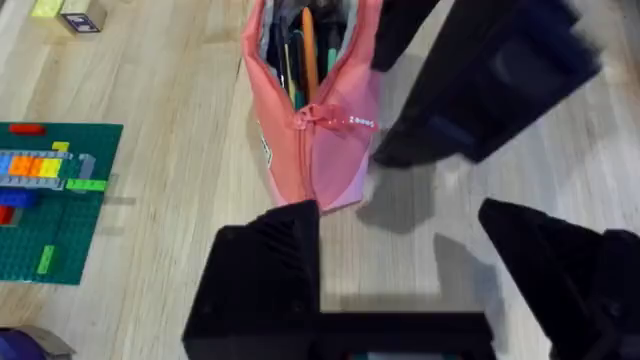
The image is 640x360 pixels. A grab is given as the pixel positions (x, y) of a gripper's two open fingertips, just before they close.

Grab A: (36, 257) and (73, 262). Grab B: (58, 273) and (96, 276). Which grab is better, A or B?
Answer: A

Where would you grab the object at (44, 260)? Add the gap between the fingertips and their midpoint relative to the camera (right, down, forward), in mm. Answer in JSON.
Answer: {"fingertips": [[51, 233], [56, 290]], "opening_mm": 54, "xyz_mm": [-237, 70, 328]}

